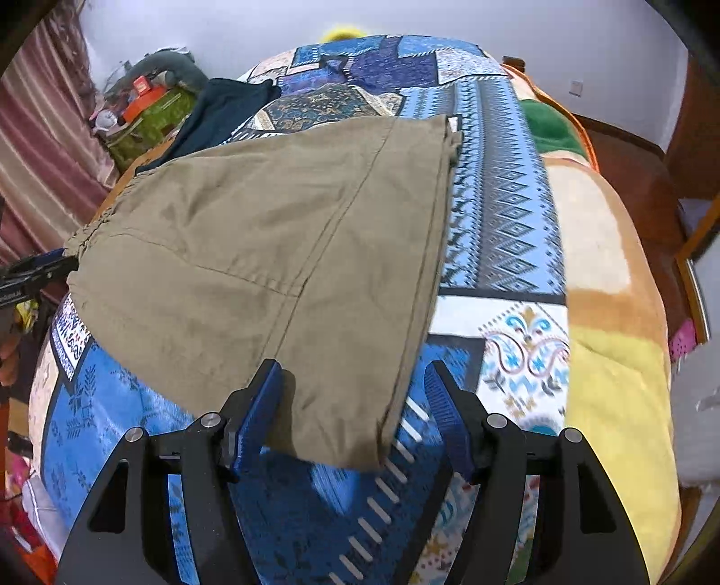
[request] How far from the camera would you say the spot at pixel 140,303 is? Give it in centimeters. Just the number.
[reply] 13.5
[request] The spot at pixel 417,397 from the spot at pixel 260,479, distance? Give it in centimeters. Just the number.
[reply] 8.1
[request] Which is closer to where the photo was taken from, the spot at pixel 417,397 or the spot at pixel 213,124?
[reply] spot at pixel 417,397
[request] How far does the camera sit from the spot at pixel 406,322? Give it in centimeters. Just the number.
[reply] 14.2
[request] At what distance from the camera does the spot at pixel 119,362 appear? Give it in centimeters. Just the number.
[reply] 11.2
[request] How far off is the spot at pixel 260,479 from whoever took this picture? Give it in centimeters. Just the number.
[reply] 10.0
